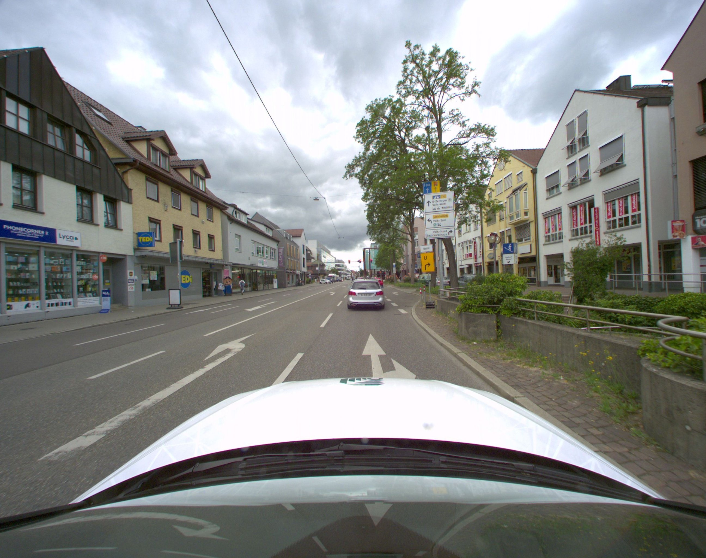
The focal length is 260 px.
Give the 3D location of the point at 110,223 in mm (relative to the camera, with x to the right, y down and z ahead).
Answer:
(-14166, -3069, 15126)

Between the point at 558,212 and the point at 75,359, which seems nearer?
the point at 75,359

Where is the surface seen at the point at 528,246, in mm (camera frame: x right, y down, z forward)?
(18010, -3281, 27977)

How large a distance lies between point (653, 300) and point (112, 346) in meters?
19.9

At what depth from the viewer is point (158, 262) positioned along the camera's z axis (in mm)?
17811

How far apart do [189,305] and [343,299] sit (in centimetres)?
1027

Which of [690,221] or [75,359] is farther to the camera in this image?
[690,221]

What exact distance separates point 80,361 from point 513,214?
34.1 metres

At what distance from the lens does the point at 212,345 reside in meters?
6.15

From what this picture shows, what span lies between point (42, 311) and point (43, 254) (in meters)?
2.45

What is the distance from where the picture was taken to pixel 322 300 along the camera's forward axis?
1831 cm

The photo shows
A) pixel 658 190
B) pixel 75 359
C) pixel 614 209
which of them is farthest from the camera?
pixel 614 209

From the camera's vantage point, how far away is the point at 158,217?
18.2 m

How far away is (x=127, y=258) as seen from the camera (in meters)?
15.5

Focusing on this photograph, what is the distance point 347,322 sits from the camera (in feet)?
30.3

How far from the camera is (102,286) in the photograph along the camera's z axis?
13984 mm

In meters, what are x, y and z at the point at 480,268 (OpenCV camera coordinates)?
(20.73, -1.55, 44.82)

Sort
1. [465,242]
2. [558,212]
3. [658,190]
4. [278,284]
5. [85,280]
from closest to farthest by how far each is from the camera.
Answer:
[85,280] < [658,190] < [558,212] < [465,242] < [278,284]

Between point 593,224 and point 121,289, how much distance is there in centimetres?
3192

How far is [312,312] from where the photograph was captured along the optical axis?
1205 cm

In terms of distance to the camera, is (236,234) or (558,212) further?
(236,234)

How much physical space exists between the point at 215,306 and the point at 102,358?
12.4m

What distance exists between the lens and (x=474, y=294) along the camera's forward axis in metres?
6.25
